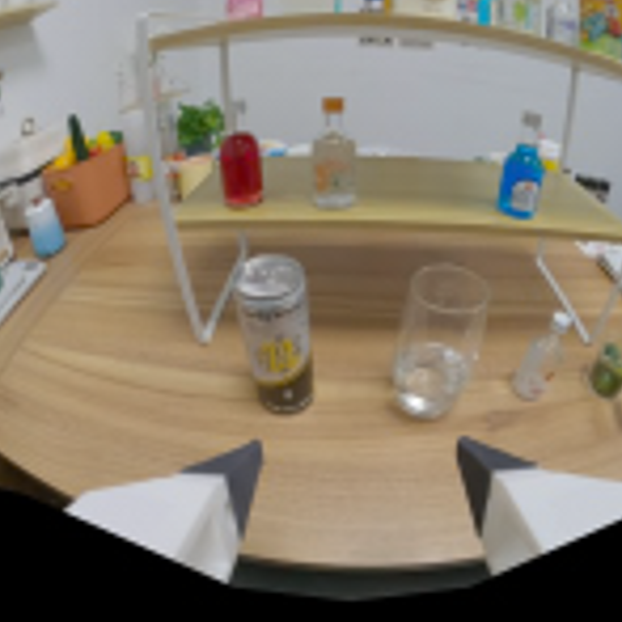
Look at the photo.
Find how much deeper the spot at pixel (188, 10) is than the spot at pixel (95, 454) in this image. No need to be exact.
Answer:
The depth of the spot at pixel (188, 10) minus the depth of the spot at pixel (95, 454) comes out to 1107 millimetres.
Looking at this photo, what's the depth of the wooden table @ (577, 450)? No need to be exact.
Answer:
The picture puts the wooden table @ (577, 450) at a depth of 268 millimetres.
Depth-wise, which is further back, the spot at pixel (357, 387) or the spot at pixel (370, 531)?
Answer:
Comparing how far the spot at pixel (357, 387) and the spot at pixel (370, 531) are from the camera, the farther is the spot at pixel (357, 387).
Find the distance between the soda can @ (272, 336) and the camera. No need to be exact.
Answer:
The z-distance from the camera to the soda can @ (272, 336) is 275 millimetres.
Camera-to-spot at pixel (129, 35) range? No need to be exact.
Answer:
Along the camera's viewing axis, the spot at pixel (129, 35) is 1045 millimetres out.
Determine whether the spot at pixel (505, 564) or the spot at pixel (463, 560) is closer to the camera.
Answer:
Comparing the spot at pixel (505, 564) with the spot at pixel (463, 560), the nearer to the camera is the spot at pixel (505, 564).
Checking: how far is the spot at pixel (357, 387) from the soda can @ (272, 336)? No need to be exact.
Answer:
The straight-line distance between the spot at pixel (357, 387) and the soda can @ (272, 336) is 131 millimetres.
